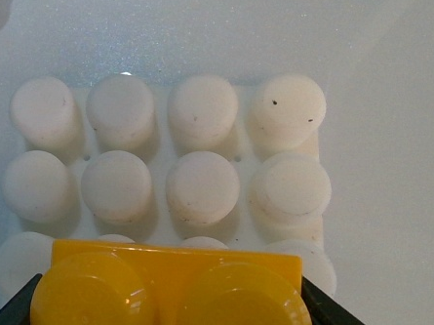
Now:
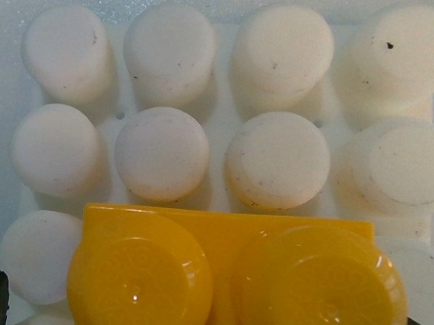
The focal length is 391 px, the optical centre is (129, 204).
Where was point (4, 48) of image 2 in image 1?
out of view
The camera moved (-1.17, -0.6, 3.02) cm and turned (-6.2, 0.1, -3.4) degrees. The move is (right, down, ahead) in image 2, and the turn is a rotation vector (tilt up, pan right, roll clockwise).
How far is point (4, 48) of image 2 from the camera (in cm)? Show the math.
In image 1: out of view, so can't triangulate
Depth by eye ≈ 14.8 cm
